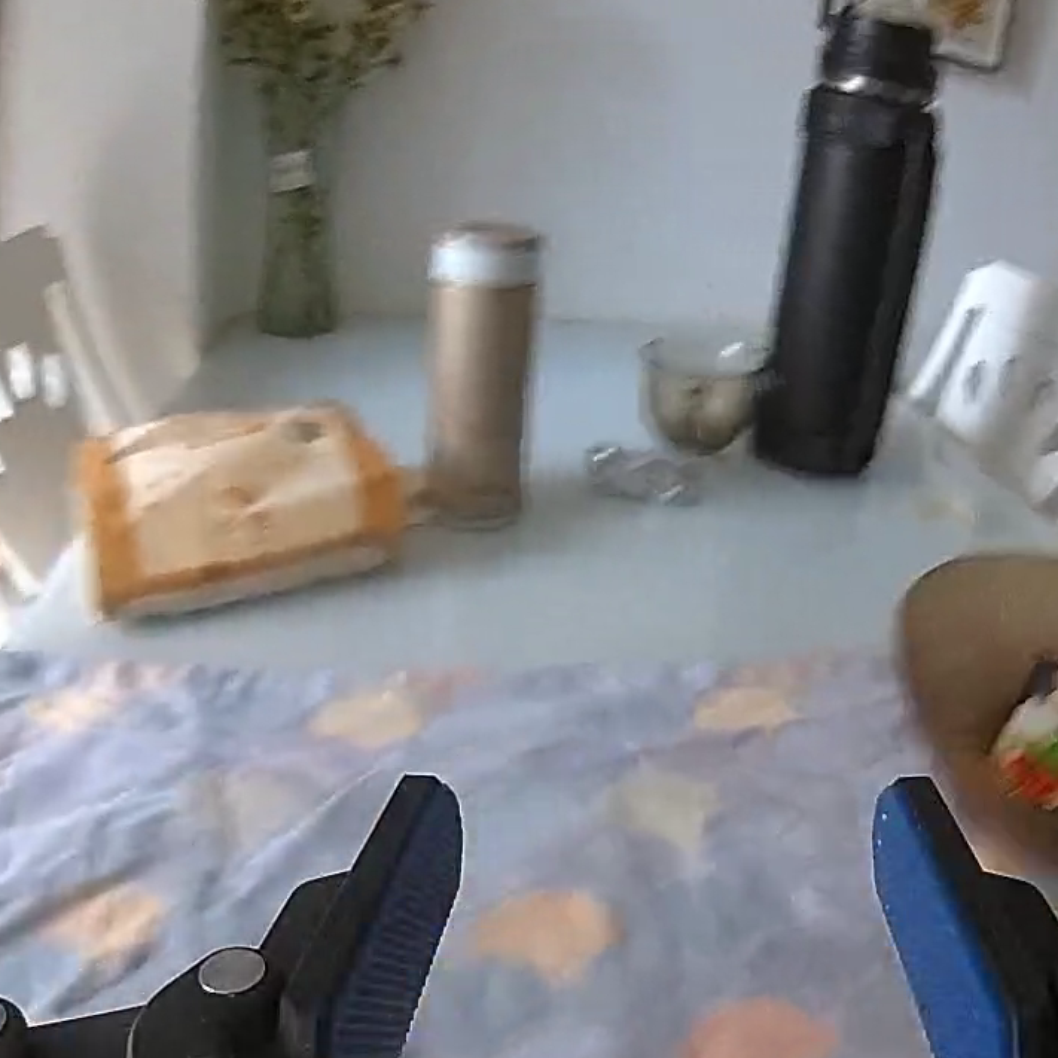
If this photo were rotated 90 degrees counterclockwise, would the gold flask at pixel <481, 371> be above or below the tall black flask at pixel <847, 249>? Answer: below
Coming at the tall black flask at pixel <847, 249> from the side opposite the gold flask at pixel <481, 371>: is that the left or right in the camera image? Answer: right
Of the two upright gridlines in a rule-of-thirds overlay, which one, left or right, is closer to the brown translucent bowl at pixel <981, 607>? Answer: right
